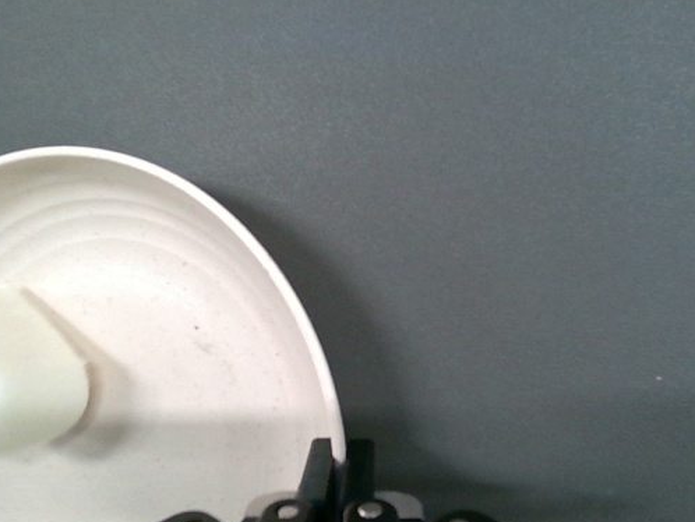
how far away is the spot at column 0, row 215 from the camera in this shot 191 mm
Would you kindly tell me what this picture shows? It shows a robot gripper at the rim of a pale round dish that holds a smooth cream-coloured object, on a dark grey surface.
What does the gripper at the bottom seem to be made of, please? Black plastic or metal
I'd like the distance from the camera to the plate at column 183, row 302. 186 mm
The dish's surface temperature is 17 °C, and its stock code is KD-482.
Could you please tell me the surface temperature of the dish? The dish's surface temperature is 17 °C.
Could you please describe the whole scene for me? A round, off-white dish with a raised rim sits on a plain dark grey surface, partly cut off by the left edge of the photo. A smooth, pale cream object rests inside it. Black gripper fingers at the bottom of the view are at the dish's rim.
